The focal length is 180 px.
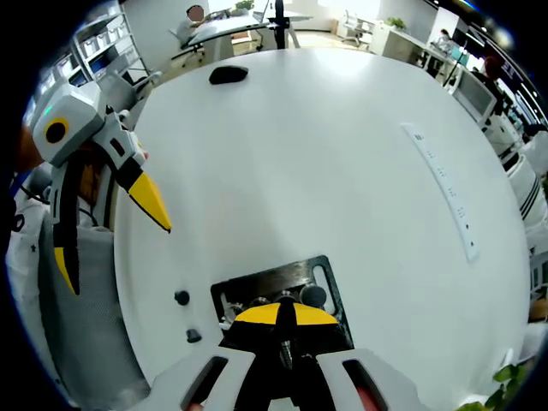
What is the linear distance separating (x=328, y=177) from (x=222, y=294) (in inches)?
7.64

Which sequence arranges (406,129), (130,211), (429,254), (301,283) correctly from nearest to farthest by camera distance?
(301,283), (429,254), (130,211), (406,129)

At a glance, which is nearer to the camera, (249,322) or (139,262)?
(249,322)

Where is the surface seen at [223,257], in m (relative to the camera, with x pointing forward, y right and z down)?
(0.199, -0.068, 0.045)

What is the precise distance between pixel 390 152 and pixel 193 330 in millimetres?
381

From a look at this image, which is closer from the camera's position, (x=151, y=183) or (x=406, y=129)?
(x=151, y=183)

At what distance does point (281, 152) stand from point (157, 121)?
310mm

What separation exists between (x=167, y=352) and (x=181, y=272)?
0.396 feet

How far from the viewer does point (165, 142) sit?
26.5 cm

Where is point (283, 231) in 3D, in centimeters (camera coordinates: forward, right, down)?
(20.8, 0.1, 1.5)

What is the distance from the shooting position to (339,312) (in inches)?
6.81

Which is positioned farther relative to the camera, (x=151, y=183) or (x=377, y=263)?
(x=377, y=263)

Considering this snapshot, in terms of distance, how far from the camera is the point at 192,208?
0.22 meters

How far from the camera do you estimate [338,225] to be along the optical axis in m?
0.21

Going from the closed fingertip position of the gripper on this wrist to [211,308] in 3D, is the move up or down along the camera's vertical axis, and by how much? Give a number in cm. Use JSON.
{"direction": "down", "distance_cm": 4.2}

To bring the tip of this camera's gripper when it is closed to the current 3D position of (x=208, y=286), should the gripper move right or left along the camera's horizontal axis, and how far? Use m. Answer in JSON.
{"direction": "left", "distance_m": 0.090}

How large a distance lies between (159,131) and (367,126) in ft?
1.32

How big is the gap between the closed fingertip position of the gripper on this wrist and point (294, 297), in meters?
0.02

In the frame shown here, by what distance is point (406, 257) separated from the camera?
194 mm

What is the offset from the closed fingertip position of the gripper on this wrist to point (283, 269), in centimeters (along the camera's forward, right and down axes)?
(2.8, -0.3, -1.8)

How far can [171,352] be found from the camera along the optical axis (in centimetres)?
15.6

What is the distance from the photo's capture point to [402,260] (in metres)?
0.19

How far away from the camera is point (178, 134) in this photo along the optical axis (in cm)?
26.9

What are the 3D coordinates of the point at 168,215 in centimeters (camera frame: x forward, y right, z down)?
(21.8, -15.9, -0.5)

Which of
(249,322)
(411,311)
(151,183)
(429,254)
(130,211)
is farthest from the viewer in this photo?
(130,211)

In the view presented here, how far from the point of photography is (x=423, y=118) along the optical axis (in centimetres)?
29.1

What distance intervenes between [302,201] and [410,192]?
0.17 metres
